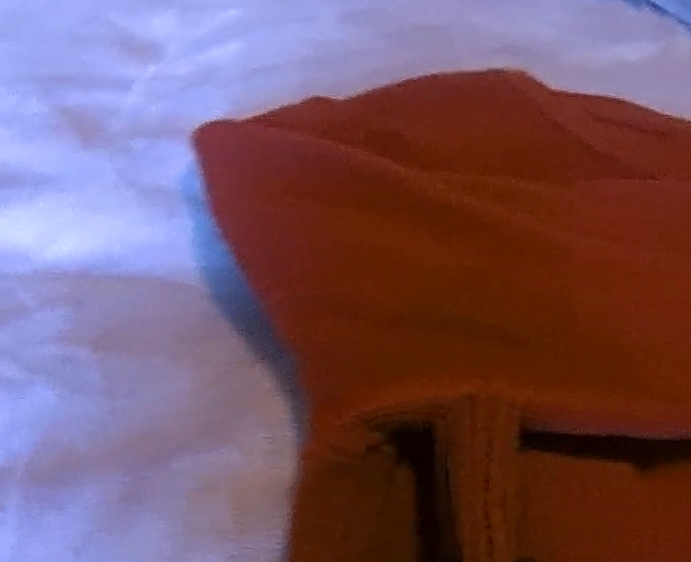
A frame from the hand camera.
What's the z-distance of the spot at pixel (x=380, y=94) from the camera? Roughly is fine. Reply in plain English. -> Close to 34 cm.
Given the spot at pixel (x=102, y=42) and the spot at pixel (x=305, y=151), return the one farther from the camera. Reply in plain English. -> The spot at pixel (x=102, y=42) lies farther out.
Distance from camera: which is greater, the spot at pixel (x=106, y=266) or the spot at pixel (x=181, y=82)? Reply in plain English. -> Farther: the spot at pixel (x=181, y=82)
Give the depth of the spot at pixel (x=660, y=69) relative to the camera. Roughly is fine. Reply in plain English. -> Its depth is about 44 cm.
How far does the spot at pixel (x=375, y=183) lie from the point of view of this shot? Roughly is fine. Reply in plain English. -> The depth is 26 cm.
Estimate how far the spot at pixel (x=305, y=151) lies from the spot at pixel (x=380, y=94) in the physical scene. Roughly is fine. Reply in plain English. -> approx 8 cm
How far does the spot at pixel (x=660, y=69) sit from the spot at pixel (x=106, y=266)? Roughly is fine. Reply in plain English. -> About 36 cm.
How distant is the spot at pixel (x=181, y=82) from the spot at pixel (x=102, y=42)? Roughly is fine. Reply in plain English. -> Best guess: 6 cm.
